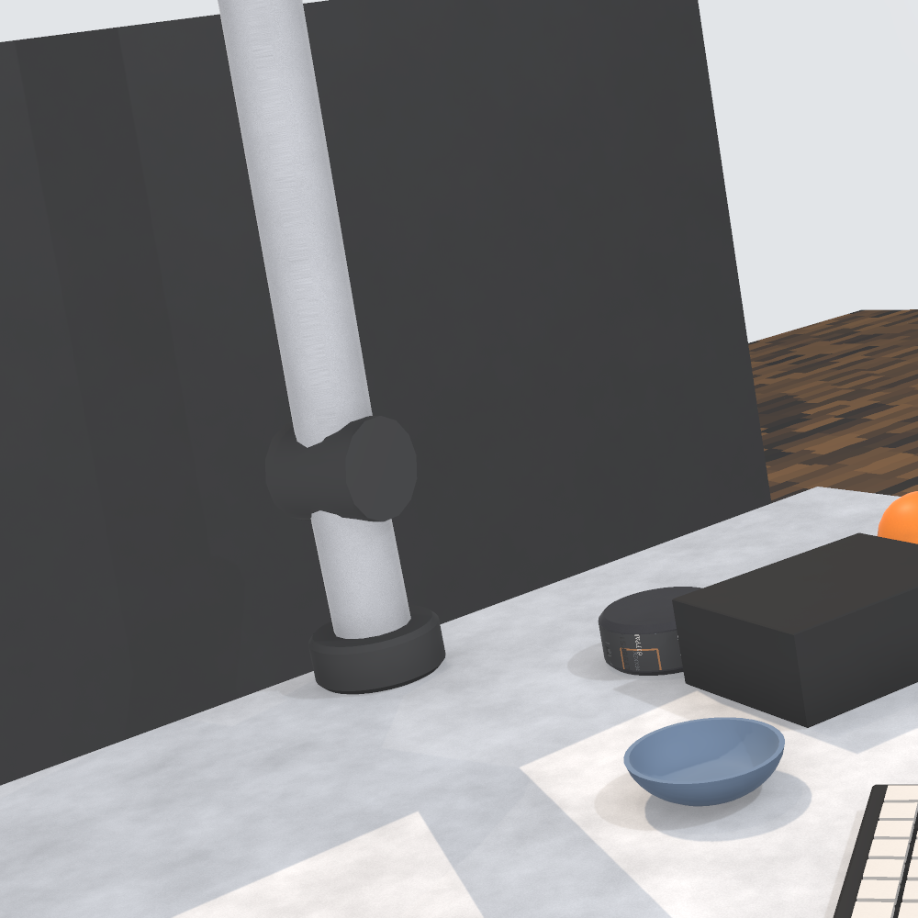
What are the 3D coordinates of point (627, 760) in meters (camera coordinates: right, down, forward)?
(0.090, 0.161, 0.849)

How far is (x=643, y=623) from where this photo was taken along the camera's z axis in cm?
103.1

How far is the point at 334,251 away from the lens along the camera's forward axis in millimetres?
1073

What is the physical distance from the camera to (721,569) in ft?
4.06

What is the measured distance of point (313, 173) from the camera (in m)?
1.06

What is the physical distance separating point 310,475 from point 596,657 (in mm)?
232

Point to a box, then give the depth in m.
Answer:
(807, 630), 0.899 m

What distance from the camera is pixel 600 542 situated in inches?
55.25

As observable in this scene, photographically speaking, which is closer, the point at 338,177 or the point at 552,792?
the point at 552,792

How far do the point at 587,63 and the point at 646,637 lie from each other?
1.843 ft

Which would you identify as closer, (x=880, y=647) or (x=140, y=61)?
(x=880, y=647)

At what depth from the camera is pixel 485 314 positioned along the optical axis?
52.05 inches

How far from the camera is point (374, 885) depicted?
2.664 feet

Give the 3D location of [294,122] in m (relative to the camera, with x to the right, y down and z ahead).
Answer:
(-0.109, -0.222, 1.050)

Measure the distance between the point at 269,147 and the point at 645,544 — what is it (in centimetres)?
55.7

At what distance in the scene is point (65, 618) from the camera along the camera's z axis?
115.1 centimetres

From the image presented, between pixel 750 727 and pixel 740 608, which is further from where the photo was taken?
pixel 740 608

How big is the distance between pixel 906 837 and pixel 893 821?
17mm
